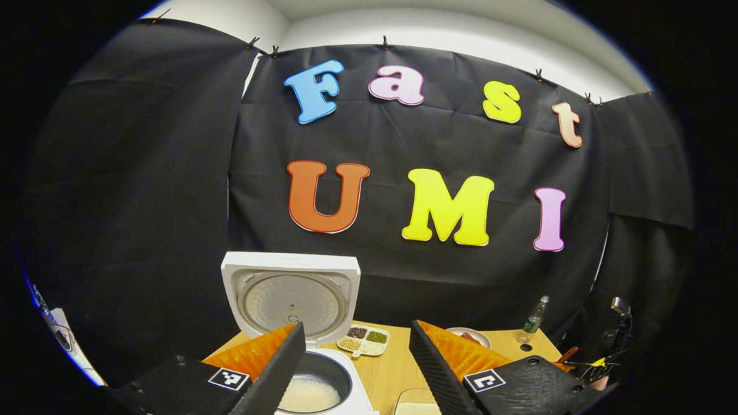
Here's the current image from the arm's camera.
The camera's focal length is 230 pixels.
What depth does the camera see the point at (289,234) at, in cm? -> 84.8 centimeters
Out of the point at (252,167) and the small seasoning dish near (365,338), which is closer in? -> The small seasoning dish near (365,338)
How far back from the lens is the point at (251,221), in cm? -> 83.8 centimeters
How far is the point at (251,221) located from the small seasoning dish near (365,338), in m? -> 0.666 meters
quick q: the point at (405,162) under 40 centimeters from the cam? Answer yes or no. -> No
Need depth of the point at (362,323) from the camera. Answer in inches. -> 27.4 inches
